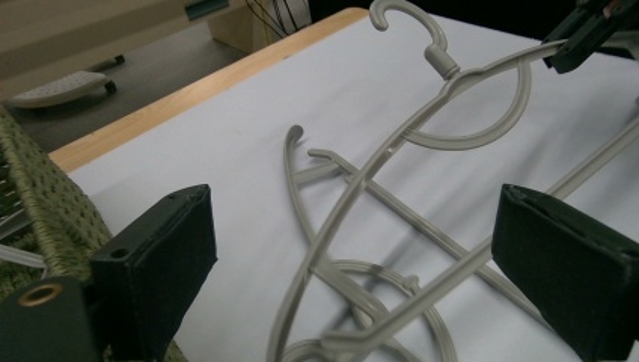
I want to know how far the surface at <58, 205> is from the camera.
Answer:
21.7cm.
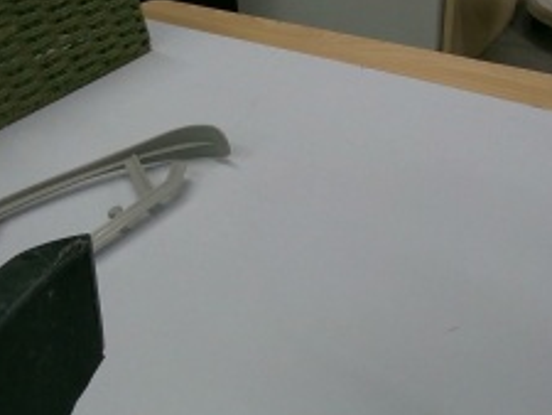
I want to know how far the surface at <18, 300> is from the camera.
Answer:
6.8cm.
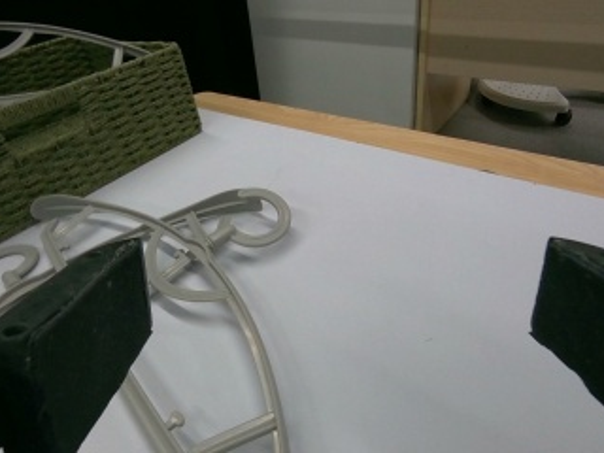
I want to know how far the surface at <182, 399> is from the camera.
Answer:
26.1cm.
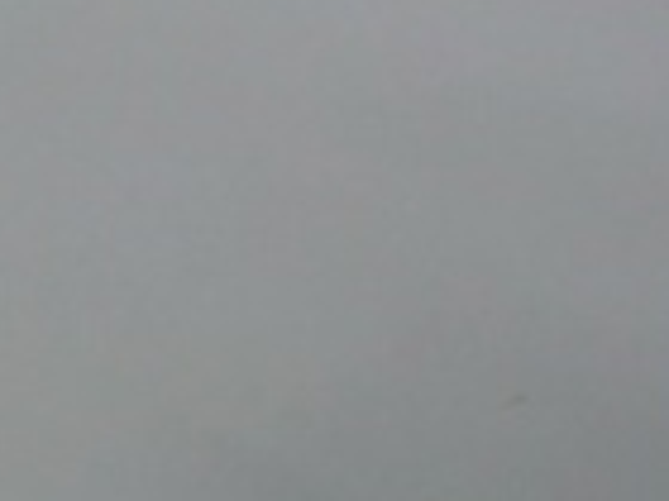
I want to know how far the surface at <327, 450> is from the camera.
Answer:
26.4cm.
